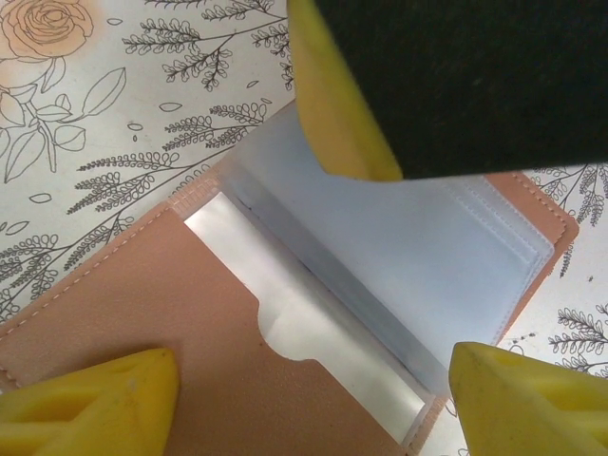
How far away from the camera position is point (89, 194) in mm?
111

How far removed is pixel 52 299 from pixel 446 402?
11.7cm

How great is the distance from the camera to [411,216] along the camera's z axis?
11.7 cm

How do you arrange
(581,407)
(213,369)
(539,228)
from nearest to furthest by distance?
(581,407)
(213,369)
(539,228)

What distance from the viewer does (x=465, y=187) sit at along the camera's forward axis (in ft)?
0.408

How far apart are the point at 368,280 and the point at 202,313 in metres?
0.049

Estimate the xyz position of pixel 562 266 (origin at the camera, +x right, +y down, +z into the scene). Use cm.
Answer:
(9.7, 1.4, 13.9)

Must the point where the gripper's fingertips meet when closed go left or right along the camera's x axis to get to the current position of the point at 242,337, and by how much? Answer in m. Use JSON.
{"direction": "left", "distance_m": 0.020}

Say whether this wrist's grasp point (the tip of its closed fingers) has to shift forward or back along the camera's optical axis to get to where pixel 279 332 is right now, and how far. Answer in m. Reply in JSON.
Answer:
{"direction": "forward", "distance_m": 0.018}

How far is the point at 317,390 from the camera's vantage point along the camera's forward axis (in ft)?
0.350

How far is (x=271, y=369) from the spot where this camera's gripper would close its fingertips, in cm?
1.9

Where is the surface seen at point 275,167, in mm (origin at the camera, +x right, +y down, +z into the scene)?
(-10, -18, 112)

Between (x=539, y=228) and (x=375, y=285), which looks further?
(x=539, y=228)

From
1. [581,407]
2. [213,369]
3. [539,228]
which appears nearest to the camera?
[581,407]

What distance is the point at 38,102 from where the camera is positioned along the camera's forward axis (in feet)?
0.374

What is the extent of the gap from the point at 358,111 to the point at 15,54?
123mm

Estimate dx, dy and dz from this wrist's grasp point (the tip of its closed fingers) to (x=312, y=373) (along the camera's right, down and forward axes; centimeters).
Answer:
(0.0, 0.8, 1.4)

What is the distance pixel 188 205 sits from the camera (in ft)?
0.379

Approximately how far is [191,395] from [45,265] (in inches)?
2.18

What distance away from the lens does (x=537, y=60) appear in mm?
41

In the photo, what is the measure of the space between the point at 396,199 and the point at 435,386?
59mm

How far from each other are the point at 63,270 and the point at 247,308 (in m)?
0.053

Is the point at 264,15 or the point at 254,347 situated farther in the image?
the point at 264,15

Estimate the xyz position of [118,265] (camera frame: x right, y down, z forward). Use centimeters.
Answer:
(-5.3, 1.0, 10.3)

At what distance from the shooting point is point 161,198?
115 millimetres

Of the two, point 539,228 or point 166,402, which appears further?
point 539,228

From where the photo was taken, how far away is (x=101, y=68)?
0.121 m
